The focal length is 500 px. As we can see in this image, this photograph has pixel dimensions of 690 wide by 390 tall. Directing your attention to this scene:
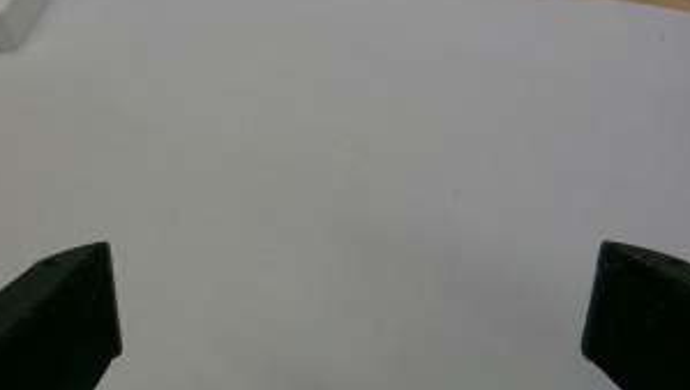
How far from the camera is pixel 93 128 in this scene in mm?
243

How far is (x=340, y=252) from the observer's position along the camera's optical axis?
0.188 meters

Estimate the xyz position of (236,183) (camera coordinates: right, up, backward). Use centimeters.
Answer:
(-4.7, 0.5, -21.5)

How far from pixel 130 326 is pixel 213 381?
37 mm

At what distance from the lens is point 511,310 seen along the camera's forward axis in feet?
0.561

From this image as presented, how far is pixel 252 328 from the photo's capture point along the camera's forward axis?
6.38 inches

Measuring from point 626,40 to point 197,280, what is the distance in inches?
11.27

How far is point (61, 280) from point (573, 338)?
15.2 cm

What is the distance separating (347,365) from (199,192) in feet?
0.329

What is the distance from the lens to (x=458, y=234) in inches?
7.74

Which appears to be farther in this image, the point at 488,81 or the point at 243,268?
the point at 488,81

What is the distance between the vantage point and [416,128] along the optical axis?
24.7 cm

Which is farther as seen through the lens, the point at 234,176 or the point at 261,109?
the point at 261,109

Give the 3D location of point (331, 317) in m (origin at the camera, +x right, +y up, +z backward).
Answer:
(-0.005, -0.041, -0.167)

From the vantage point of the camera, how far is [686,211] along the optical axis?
209mm

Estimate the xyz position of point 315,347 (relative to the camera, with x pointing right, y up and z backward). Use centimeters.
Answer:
(-1.0, -4.9, -15.8)

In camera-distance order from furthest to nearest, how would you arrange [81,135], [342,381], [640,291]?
[81,135] > [342,381] > [640,291]

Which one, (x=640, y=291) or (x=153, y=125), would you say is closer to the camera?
(x=640, y=291)

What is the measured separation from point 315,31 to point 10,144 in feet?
0.610

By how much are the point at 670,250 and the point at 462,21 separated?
0.196 m

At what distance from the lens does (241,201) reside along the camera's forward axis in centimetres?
20.6

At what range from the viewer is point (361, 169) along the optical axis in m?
0.223

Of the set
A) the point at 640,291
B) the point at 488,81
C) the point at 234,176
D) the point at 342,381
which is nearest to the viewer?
the point at 640,291
